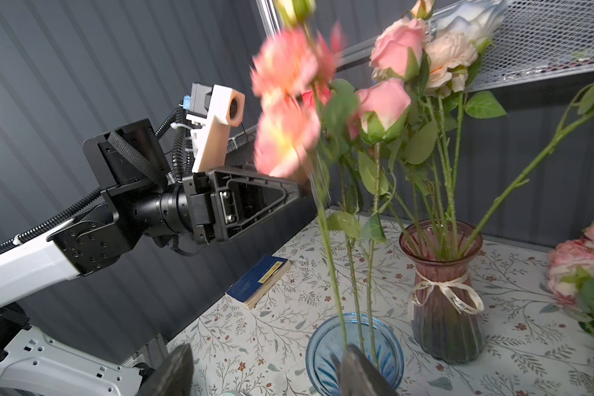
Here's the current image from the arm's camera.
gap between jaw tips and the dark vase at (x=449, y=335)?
Roughly 16.6 inches.
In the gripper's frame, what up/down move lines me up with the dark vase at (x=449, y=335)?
9.4 inches down.
